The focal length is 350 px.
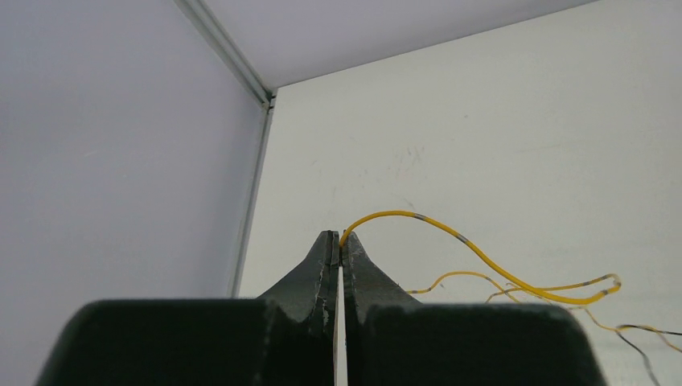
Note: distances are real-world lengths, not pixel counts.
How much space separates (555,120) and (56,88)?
0.611 meters

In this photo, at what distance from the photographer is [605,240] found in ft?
1.218

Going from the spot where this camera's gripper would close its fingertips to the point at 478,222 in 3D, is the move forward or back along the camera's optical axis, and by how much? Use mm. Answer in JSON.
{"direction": "forward", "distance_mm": 285}

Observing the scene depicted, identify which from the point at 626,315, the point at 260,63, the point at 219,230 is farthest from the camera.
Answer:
the point at 260,63

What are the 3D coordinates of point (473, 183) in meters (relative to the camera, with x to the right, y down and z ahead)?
(0.169, -0.018, 0.462)

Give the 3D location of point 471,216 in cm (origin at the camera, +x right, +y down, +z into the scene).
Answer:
(15.9, 2.4, 44.1)

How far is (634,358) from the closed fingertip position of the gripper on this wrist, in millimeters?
341

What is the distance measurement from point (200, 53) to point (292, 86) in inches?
7.29

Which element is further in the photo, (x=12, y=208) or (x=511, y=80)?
(x=511, y=80)

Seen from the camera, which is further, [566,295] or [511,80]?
[511,80]

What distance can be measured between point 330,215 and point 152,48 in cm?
36.5

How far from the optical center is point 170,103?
1.765ft

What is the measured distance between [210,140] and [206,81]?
0.106m

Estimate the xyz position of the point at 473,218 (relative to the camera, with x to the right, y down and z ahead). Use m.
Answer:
(0.161, 0.026, 0.439)

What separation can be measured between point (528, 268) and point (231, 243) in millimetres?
469

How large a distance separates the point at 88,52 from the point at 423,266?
0.492 metres

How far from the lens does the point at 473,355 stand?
31 millimetres

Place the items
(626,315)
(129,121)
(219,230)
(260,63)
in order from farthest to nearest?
(260,63)
(219,230)
(129,121)
(626,315)

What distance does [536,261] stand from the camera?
1.270 feet

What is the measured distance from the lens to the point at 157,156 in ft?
1.653

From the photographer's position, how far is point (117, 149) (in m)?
0.448

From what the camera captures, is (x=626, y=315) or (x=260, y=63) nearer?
(x=626, y=315)

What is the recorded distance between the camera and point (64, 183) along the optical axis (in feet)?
1.263

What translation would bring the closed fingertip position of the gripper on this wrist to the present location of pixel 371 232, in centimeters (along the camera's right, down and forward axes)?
(3.7, 3.0, 33.6)

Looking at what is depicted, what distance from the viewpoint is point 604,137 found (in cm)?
42.6

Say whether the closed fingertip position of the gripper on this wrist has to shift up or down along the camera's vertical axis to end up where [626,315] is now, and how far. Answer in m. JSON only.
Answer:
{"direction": "down", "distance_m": 0.096}

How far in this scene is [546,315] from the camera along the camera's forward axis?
3.3cm
